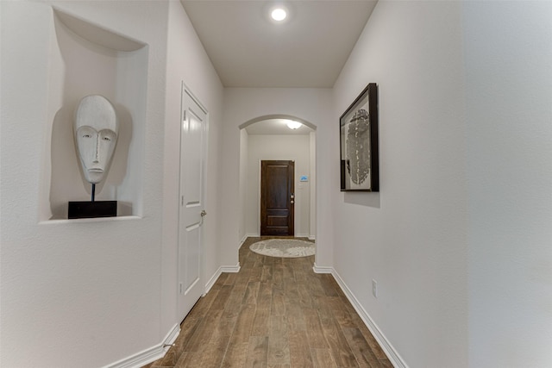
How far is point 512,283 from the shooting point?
1.02 m

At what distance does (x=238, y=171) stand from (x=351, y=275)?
204 cm

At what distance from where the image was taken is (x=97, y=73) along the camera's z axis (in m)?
1.70

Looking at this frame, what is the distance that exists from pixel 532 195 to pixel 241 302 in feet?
8.02

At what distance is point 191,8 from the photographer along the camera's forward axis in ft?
6.93

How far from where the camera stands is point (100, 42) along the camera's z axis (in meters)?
1.67

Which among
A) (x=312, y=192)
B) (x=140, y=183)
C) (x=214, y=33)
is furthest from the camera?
(x=312, y=192)

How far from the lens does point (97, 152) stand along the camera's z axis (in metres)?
1.53

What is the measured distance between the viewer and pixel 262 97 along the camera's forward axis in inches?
145

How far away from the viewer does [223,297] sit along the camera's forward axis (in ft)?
8.88

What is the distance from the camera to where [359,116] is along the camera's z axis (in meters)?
2.36

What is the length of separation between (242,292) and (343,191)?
1.68 metres

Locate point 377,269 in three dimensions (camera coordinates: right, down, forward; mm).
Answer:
(809, 681, 1969)

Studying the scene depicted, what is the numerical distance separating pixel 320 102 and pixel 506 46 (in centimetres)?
272

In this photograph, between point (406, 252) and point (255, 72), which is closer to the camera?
point (406, 252)

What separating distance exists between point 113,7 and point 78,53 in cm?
38

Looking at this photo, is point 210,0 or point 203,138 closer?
point 210,0

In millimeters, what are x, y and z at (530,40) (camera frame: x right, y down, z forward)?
(1077, -607, 1046)

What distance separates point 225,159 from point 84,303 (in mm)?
2486

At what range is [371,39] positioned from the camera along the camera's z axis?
2158 mm

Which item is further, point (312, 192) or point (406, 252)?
point (312, 192)

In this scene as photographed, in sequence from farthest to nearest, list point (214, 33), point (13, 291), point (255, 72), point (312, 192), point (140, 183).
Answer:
1. point (312, 192)
2. point (255, 72)
3. point (214, 33)
4. point (140, 183)
5. point (13, 291)

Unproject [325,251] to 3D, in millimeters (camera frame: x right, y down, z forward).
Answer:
(724, 982, 3600)
